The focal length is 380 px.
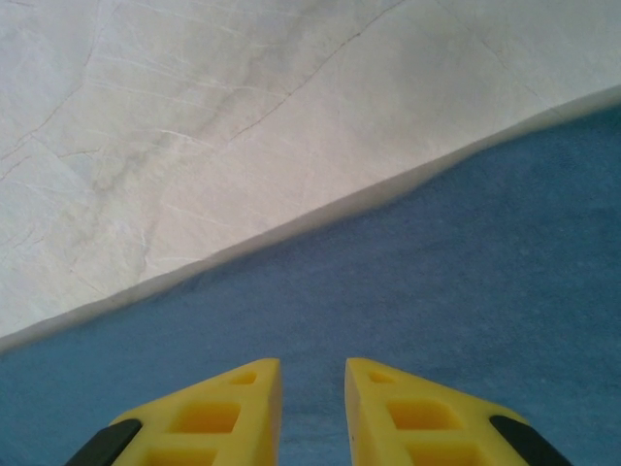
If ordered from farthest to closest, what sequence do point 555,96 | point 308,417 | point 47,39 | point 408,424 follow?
point 308,417, point 47,39, point 555,96, point 408,424

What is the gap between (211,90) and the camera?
0.15 metres

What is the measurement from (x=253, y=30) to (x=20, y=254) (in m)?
0.19

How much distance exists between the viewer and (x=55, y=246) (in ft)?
0.69

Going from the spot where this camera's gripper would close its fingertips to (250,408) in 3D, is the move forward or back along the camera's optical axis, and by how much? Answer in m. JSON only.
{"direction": "back", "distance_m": 0.026}

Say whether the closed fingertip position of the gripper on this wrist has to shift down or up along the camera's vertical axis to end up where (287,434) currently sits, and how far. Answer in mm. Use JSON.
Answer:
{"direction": "down", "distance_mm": 76}

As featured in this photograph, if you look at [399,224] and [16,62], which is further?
[16,62]

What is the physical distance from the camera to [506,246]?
13.5 cm

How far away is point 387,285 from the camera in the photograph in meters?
0.16

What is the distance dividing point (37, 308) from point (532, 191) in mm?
277

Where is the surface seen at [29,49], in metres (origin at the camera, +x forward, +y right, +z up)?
(0.164, -0.120, 0.080)

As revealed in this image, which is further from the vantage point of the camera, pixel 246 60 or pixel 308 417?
pixel 308 417

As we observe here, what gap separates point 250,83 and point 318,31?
3.1cm

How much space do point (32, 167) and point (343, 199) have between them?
0.16 metres

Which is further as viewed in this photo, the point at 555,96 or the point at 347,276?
the point at 347,276

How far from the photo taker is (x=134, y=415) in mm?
65

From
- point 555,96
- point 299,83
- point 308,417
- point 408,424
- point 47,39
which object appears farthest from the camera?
point 308,417

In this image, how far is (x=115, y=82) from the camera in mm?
157

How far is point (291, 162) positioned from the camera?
0.15 m

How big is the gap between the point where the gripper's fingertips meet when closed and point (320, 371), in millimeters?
98

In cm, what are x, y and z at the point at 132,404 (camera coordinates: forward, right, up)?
(24.8, -11.4, -11.2)

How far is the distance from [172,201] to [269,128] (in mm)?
60

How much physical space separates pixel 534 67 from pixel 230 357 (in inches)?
7.12

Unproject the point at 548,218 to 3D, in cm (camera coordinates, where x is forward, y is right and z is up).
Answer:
(12.7, 8.2, 0.5)

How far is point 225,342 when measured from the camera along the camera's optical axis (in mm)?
198

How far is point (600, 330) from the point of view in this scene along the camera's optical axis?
5.36 inches

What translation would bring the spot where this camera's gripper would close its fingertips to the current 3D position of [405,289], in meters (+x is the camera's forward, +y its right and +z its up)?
(0.061, 0.039, 0.013)
